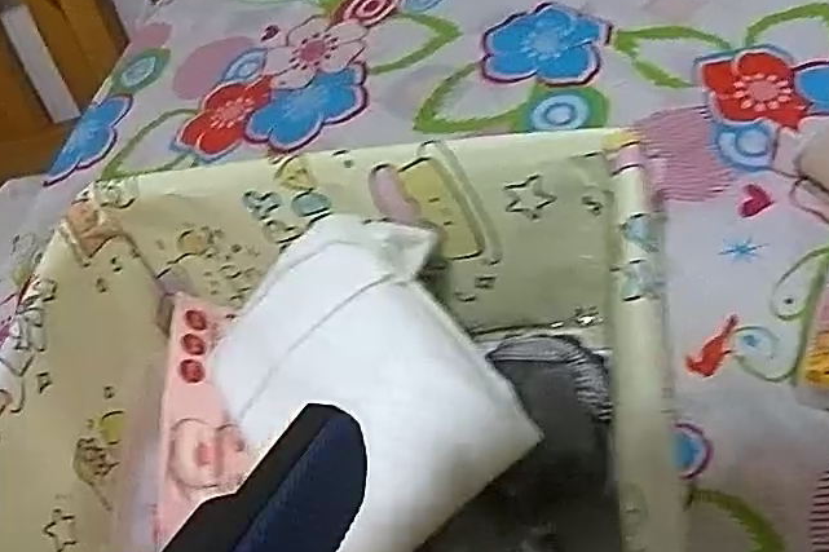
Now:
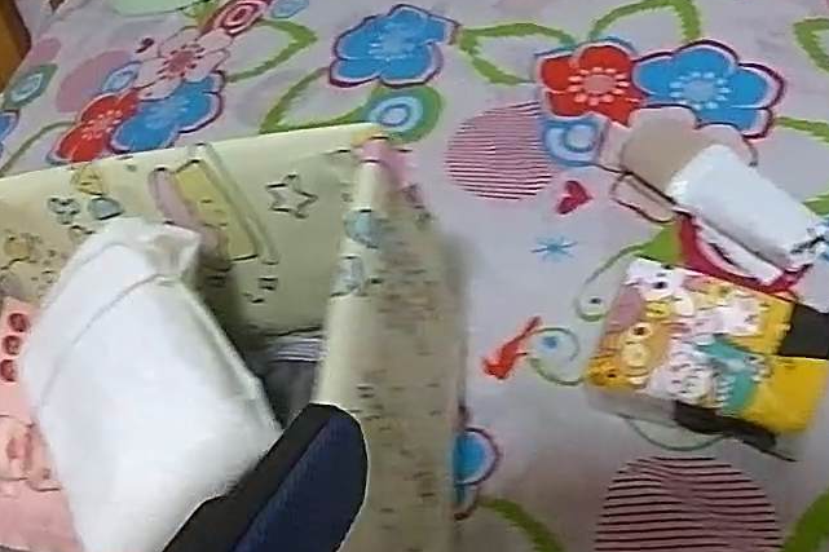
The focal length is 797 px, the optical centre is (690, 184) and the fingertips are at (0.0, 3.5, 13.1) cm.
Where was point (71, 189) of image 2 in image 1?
[273, 183]
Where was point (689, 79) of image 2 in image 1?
out of view
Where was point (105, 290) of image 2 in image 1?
[332, 290]
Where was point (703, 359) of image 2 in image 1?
out of view
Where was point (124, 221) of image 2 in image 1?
[339, 219]
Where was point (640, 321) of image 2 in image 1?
out of view
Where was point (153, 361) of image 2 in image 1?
[399, 363]
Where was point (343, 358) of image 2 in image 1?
[648, 360]
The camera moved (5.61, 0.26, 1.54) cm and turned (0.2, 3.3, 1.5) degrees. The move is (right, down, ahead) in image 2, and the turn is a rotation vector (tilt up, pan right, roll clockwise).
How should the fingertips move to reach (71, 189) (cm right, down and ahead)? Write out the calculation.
Match in image 1: (273, 183)
Lens distortion: too large to triangulate
Estimated depth: about 19.6 cm
Right of the camera: about -19.6 cm
Down from the camera: about 0.1 cm
From the fingertips = (right, down, depth) - fingertips = (-19.6, 0.1, 19.6) - (0.0, 3.5, 13.1) = (-19.6, -3.4, 6.5) cm
Would the fingertips close on that exact spot? no
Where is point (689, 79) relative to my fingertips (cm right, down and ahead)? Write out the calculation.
Match in image 1: out of view, so can't triangulate
Estimated depth: about 38.5 cm
Right of the camera = (x - centre x) * depth / focal length = (689 - 690) * 38.5 / 797 = 0.0 cm
Down from the camera = (y - centre y) * depth / focal length = (79 - 184) * 38.5 / 797 = -5.1 cm
From the fingertips = (right, down, depth) - fingertips = (0.0, -5.1, 38.5) - (0.0, 3.5, 13.1) = (0.0, -8.6, 25.4) cm
Would the fingertips close on that exact spot? no
